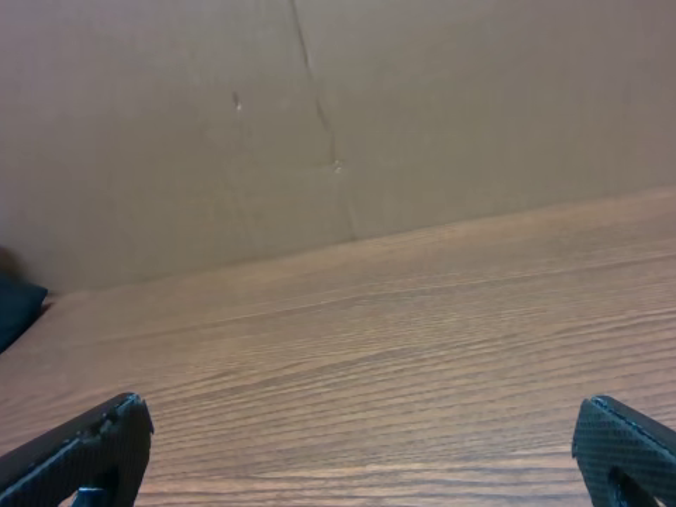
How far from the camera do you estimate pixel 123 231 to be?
0.695 metres

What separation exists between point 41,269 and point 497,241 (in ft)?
2.290

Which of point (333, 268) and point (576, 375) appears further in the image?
point (333, 268)

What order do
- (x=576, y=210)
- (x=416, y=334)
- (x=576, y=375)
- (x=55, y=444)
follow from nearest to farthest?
(x=55, y=444)
(x=576, y=375)
(x=416, y=334)
(x=576, y=210)

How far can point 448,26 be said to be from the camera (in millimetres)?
514

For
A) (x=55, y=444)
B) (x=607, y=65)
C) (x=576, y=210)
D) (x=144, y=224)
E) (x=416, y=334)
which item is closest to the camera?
(x=55, y=444)

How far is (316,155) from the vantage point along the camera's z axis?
0.604 m

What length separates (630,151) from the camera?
544mm

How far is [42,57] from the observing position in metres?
0.593

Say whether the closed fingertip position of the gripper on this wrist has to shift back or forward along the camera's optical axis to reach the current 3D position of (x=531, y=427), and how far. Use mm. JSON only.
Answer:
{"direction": "forward", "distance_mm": 201}

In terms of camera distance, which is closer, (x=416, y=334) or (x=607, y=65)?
(x=416, y=334)

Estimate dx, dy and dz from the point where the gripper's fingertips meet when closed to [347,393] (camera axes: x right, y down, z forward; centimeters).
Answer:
(0.3, 8.1, 28.3)

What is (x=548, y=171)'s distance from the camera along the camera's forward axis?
1.868ft

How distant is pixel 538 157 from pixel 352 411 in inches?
15.84

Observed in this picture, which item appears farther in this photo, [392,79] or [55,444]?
[392,79]

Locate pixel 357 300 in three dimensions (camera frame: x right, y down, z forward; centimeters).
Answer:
(2.2, 5.2, 50.8)

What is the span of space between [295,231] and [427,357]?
32.3cm

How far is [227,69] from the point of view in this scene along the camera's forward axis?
0.570m

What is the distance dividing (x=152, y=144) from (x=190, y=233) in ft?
0.438

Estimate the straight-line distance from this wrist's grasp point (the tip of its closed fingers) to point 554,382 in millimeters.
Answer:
283

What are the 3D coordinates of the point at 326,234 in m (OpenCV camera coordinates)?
(-0.016, -0.027, 0.653)

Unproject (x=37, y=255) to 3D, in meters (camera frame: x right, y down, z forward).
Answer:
(-0.470, 0.003, 0.738)

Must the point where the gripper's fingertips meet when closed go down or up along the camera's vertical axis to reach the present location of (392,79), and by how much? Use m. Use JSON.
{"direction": "up", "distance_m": 0.245}

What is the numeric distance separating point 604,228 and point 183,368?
1.583ft

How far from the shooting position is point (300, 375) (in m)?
0.416

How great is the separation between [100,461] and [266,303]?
48.0cm

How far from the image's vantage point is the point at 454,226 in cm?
61.2
